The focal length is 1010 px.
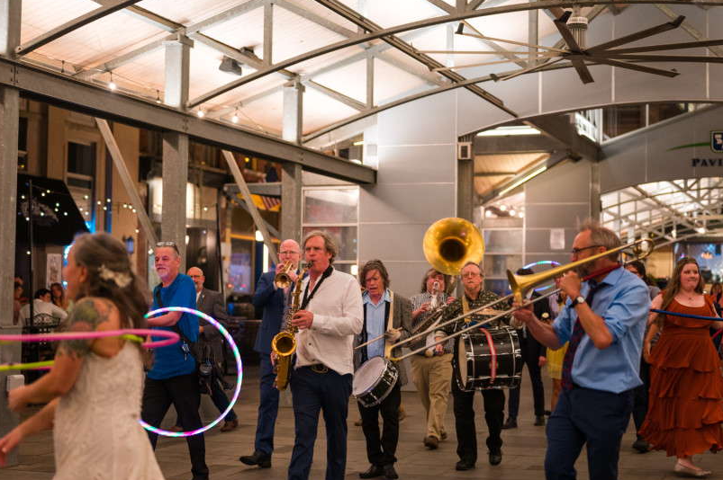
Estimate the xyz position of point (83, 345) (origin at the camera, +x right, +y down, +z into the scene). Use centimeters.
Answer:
(-102, 39, 370)

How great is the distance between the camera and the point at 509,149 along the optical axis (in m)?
24.6

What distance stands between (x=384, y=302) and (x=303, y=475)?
348 cm

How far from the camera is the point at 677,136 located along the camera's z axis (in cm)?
2447

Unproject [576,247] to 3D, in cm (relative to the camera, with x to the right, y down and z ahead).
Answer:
(116, 4, 545)

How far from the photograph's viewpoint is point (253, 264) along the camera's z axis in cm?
3256

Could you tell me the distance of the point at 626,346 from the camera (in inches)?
203

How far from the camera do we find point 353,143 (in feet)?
63.9

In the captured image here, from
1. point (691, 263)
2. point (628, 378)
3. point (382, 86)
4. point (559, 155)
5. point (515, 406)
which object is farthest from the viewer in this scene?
point (559, 155)

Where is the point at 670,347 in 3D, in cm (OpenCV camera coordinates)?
(271, 94, 882)

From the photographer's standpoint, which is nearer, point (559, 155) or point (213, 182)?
point (559, 155)

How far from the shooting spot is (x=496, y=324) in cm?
927

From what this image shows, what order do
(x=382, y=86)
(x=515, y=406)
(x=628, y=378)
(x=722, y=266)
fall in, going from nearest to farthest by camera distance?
1. (x=628, y=378)
2. (x=515, y=406)
3. (x=382, y=86)
4. (x=722, y=266)

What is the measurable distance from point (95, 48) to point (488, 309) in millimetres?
6367

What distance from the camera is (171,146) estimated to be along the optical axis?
1232 cm

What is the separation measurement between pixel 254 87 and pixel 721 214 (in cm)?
3274

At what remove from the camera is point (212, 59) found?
46.1ft

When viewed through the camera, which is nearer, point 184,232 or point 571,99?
point 184,232

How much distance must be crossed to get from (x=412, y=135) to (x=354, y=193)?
1.70 meters

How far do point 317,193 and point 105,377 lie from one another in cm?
1678

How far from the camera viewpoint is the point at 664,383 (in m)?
8.78

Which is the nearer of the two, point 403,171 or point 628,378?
point 628,378

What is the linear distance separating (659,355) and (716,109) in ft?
54.5
